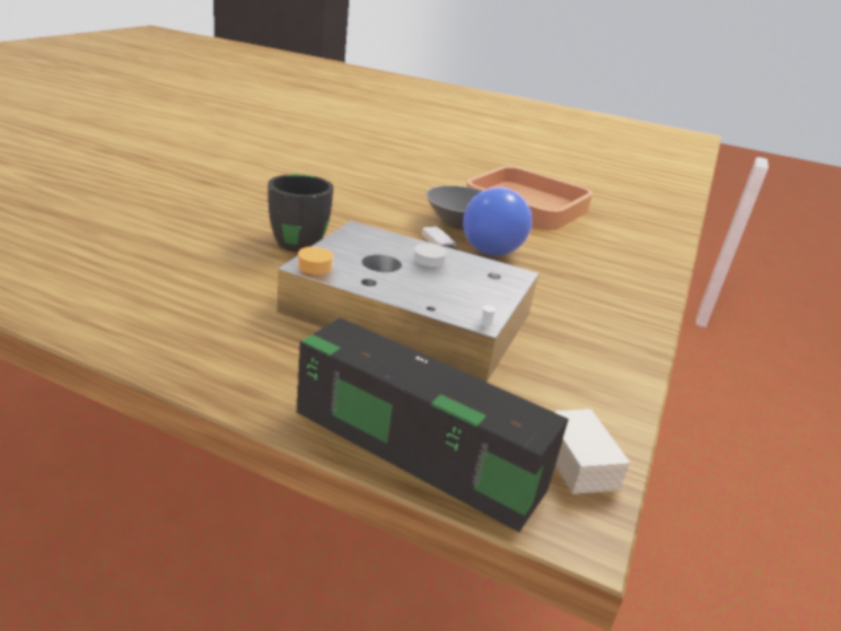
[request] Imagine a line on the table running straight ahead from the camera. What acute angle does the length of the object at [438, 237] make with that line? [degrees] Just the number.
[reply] 30
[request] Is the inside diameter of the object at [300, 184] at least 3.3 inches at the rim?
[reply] No.
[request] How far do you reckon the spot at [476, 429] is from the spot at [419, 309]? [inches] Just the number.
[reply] 5.9
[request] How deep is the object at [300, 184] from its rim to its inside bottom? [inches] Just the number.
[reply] 2.0
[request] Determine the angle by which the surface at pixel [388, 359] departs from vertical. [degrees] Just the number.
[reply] 90
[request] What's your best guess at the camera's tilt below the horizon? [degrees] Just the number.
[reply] 29
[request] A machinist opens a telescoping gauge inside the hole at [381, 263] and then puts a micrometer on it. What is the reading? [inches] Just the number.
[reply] 1.3
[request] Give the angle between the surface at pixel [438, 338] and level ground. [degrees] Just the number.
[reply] 90
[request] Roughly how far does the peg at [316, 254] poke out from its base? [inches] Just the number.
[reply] 0.4
